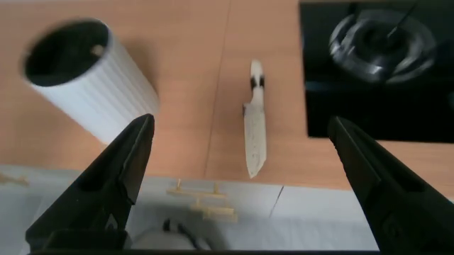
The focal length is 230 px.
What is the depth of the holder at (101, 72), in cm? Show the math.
Physical size: about 13.6 cm
Opposite edges: (58, 106), (127, 52)
Size in pixels = sqrt((127 - 58)^2 + (106 - 52)^2) = 88 px
Depth = focal length * physical size / size in pixels = 230 * 13.6 / 88 = 35.5 cm
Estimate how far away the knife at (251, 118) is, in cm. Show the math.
Physical size: about 4.1 cm
Opposite edges: (244, 119), (264, 118)
Size in pixels = sqrt((264 - 244)^2 + (119 - 118)^2) = 20 px
Depth = focal length * physical size / size in pixels = 230 * 4.1 / 20 = 47.1 cm
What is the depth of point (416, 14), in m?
0.55
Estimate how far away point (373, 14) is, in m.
0.56
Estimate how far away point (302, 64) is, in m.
0.53
